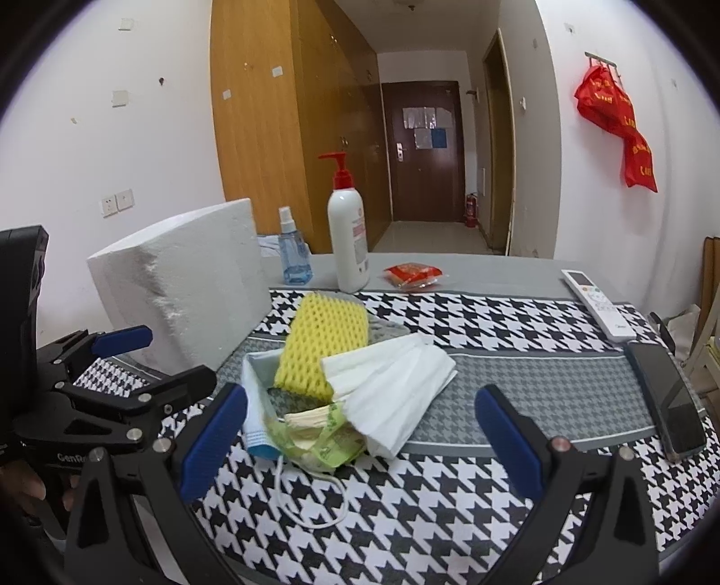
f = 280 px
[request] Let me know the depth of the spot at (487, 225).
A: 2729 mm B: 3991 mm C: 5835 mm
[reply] A: 2729 mm
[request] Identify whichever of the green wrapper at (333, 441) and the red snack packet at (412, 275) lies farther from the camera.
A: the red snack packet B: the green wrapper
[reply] A: the red snack packet
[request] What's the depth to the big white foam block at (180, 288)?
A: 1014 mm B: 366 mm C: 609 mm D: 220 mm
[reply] D: 220 mm
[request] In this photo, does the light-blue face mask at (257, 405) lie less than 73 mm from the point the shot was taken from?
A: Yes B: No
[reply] B: No
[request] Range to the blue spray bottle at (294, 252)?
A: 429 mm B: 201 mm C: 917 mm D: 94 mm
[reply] A: 429 mm
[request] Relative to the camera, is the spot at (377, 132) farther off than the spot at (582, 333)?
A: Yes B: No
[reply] A: Yes
